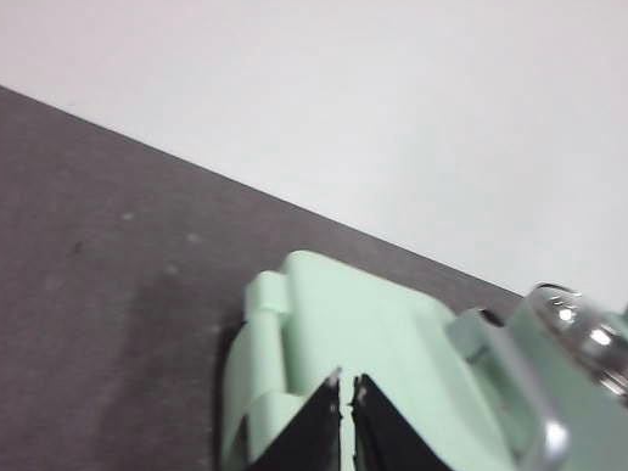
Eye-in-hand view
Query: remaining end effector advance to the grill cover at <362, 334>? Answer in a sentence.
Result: That'd be 23.1cm.
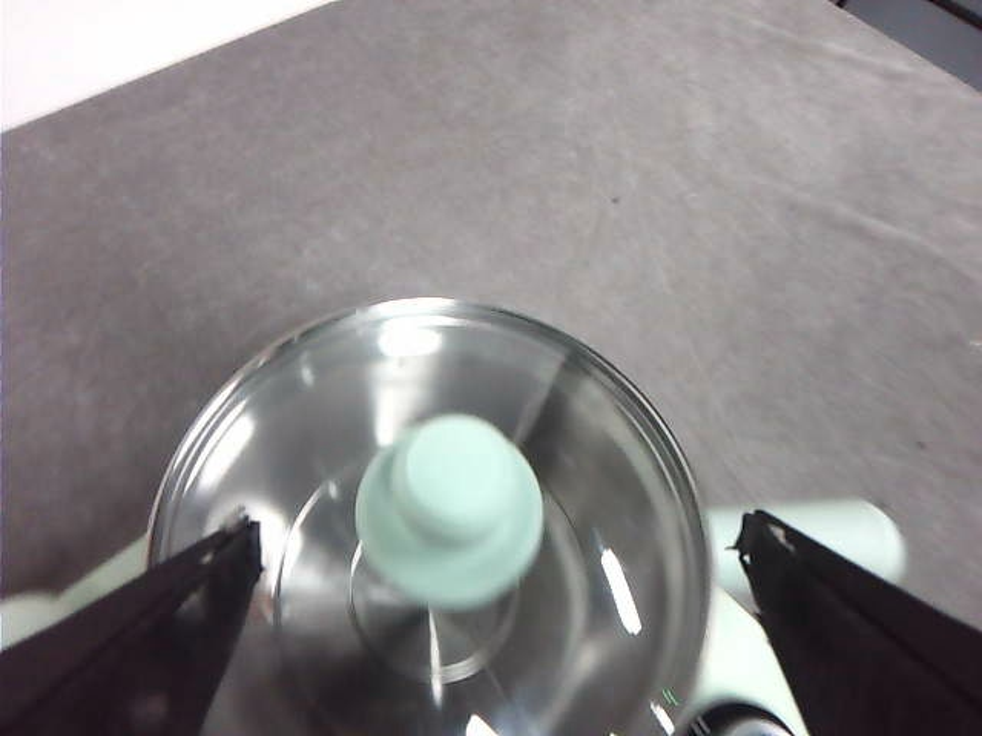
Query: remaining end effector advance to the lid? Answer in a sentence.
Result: That'd be 10.0cm.
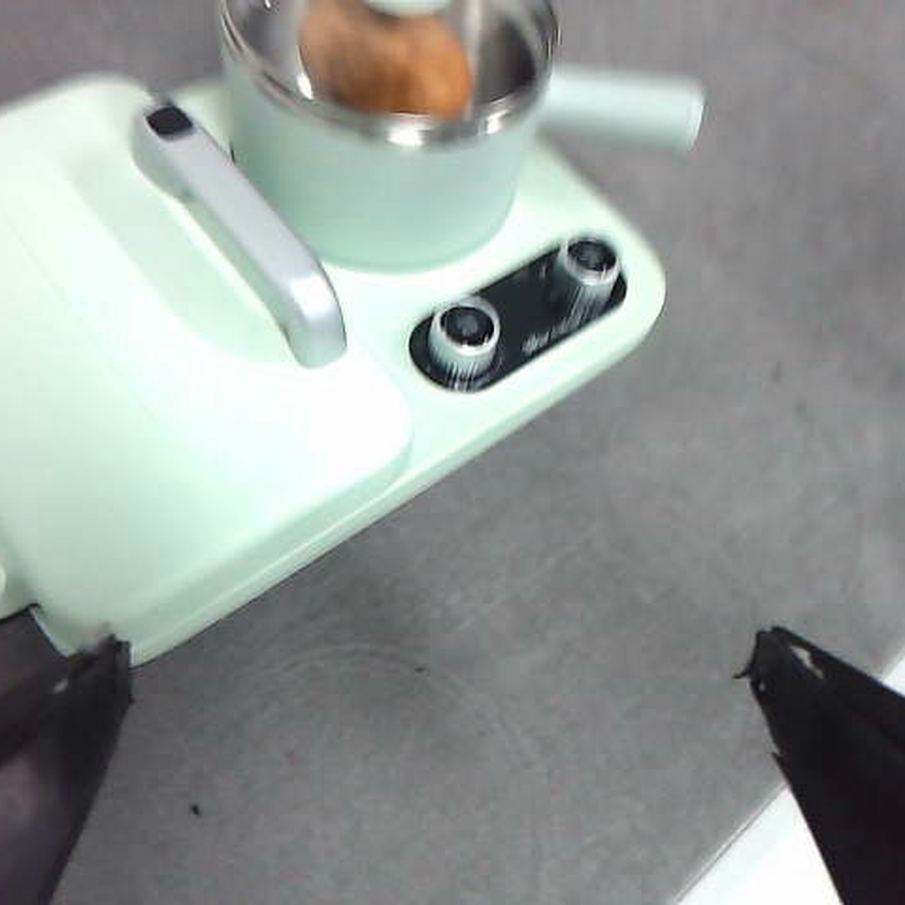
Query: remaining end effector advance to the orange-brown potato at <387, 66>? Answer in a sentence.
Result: That'd be 32.0cm.
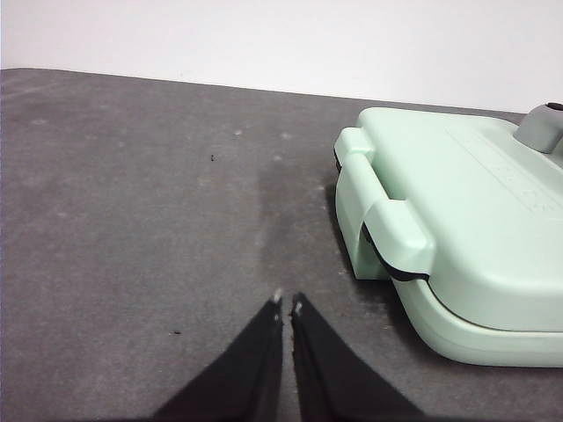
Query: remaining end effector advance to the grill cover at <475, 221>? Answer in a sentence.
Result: That'd be 11.3cm.
